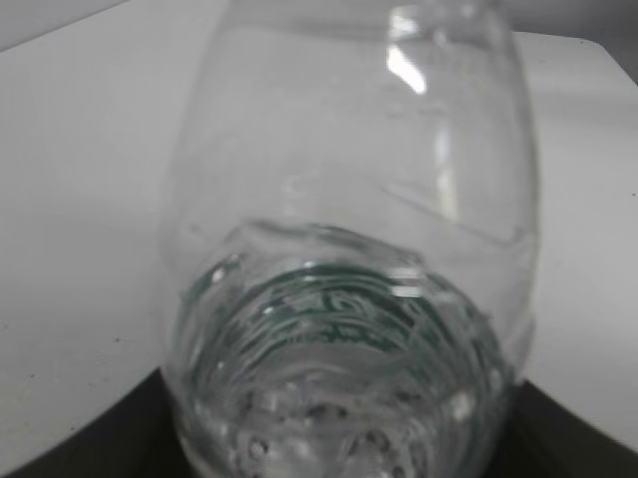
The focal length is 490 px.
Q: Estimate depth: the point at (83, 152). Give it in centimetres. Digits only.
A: 29.8
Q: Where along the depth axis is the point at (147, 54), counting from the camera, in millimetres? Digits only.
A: 437
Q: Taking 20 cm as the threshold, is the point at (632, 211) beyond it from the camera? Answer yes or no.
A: Yes.
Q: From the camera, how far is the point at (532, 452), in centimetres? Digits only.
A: 7.3
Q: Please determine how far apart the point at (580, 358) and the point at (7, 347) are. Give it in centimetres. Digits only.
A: 21.5
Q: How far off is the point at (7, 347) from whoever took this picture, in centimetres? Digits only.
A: 18.4
